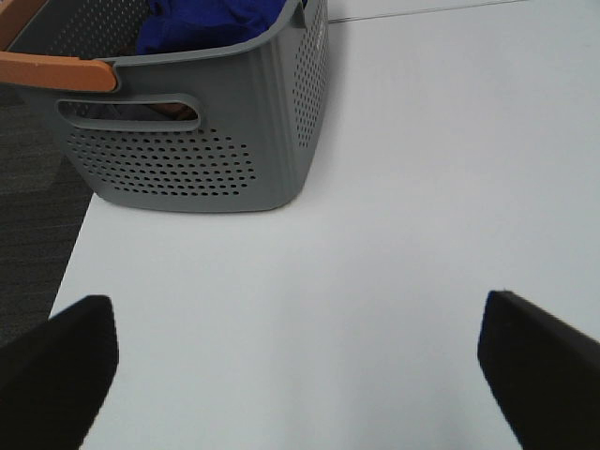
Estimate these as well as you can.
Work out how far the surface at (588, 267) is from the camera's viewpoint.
15 inches

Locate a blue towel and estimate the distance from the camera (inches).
(211, 21), 21 inches

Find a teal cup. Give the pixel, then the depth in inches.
Teal cup not visible

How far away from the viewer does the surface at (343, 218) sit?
18 inches

